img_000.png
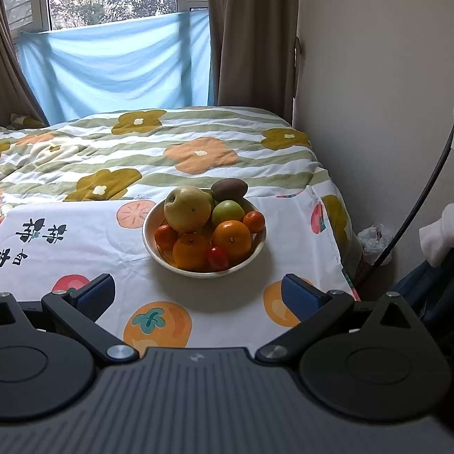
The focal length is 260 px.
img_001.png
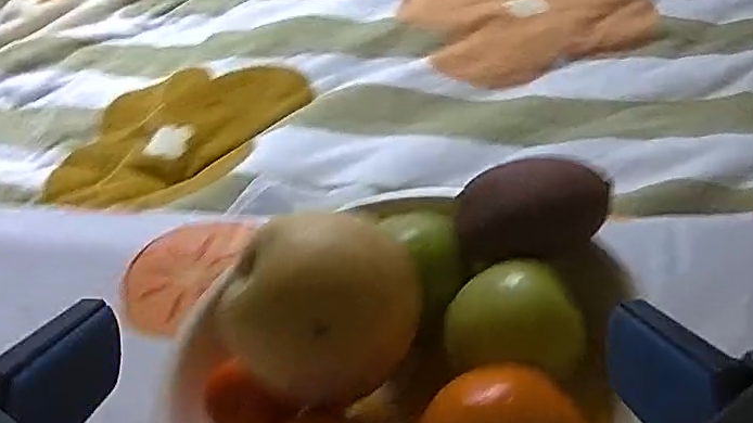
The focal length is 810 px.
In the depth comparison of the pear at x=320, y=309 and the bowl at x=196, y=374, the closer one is the pear.
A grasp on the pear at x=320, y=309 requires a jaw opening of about 7.0 cm.
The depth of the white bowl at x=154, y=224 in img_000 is 45.4 cm.
